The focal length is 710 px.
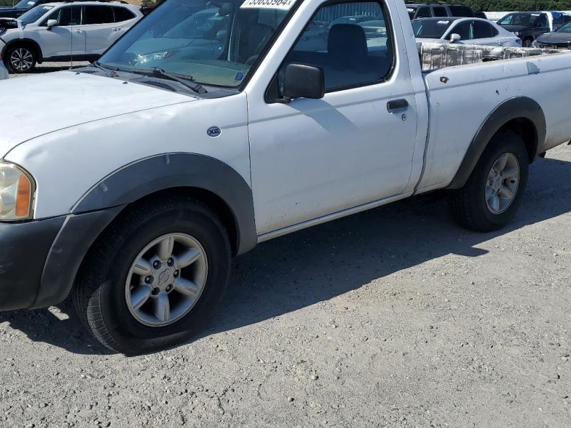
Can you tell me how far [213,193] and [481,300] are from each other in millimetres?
1899

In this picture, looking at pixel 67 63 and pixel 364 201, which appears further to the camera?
pixel 67 63

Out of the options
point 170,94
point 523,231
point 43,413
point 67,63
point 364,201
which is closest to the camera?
point 43,413

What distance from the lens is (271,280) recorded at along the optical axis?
15.3 feet

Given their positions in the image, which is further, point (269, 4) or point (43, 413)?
point (269, 4)

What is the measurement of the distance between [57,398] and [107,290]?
0.53 meters

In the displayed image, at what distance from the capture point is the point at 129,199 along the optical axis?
3.28m

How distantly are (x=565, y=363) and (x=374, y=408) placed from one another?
1144 mm

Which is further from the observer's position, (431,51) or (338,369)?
(431,51)

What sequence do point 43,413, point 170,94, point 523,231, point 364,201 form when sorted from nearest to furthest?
point 43,413 → point 170,94 → point 364,201 → point 523,231

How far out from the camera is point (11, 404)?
10.5ft

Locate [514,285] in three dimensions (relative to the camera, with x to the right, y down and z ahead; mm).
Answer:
(1479, 458, 4776)

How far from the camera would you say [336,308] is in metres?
4.32

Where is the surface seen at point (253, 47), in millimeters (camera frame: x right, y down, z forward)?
(-184, -963, 4062)

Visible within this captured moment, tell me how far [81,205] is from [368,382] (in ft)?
5.31

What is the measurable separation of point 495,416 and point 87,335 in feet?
6.87

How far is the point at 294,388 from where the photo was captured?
136 inches

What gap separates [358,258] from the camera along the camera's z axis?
5.12 metres

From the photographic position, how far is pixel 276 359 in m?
3.70

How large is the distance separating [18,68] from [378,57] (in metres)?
14.0

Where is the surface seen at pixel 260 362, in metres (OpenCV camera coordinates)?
(-0.13, 0.75, 3.67)

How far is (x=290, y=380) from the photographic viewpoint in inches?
139

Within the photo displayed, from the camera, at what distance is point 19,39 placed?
16311 millimetres
